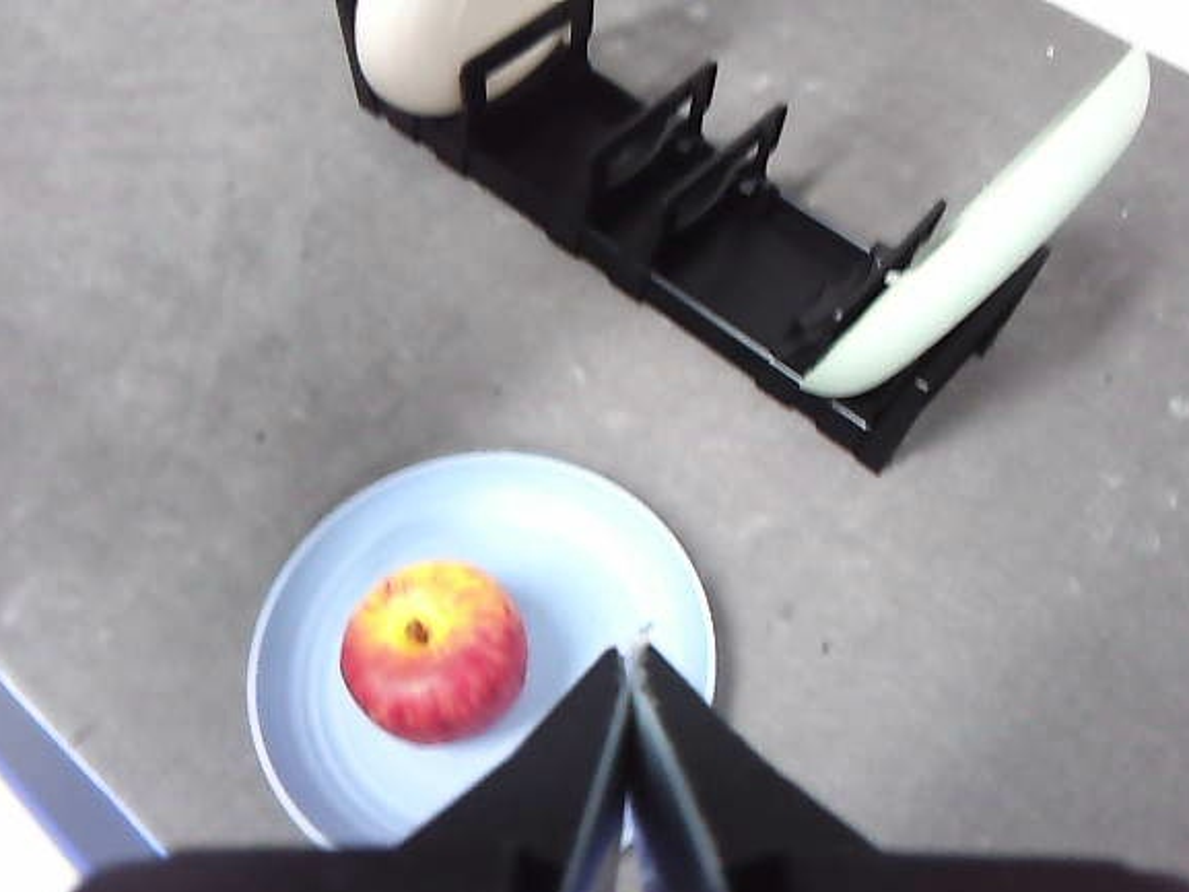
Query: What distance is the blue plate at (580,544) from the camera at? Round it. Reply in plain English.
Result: The blue plate at (580,544) is at a depth of 46 centimetres.
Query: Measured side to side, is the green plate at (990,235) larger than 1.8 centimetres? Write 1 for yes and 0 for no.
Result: 1
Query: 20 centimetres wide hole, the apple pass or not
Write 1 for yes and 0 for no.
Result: 1
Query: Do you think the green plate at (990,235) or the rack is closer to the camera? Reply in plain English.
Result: Measured from the camera, the closer of the green plate at (990,235) and the rack is the green plate.
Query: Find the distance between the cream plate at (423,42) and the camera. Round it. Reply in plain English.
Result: The range from the camera to the cream plate at (423,42) is 48 centimetres.
